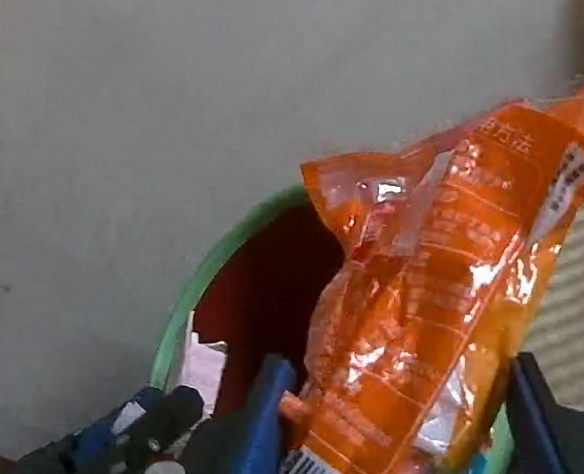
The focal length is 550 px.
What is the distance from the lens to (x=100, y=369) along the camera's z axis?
603 mm

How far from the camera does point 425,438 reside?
0.330ft

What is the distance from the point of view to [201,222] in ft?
1.766

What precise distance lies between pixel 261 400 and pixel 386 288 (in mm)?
34

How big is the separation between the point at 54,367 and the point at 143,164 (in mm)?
271

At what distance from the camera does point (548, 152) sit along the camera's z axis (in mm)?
110

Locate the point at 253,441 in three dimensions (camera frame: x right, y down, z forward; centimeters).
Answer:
(-0.8, 3.5, 9.2)

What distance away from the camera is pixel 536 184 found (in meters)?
0.110

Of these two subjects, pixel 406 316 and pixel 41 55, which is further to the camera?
pixel 41 55

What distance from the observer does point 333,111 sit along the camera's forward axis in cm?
51.5

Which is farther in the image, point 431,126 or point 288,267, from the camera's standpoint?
point 431,126

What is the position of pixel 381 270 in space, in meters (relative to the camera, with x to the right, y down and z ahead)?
(0.019, 0.007, 0.116)

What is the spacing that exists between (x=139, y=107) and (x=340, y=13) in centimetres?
19.2

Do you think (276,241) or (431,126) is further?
(431,126)

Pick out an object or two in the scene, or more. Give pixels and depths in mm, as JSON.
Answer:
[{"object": "orange snack wrapper", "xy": [450, 275], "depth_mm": 106}]

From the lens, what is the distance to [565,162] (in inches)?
4.27

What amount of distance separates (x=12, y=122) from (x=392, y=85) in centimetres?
35.5

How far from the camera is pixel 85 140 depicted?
0.450m
